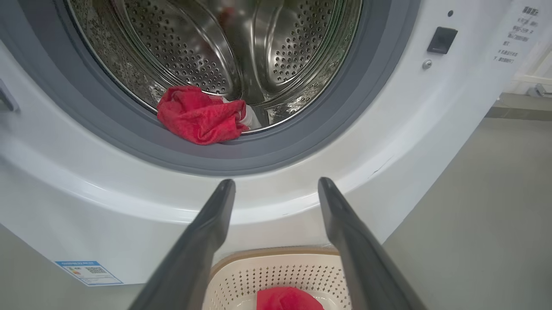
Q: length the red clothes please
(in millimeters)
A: 122
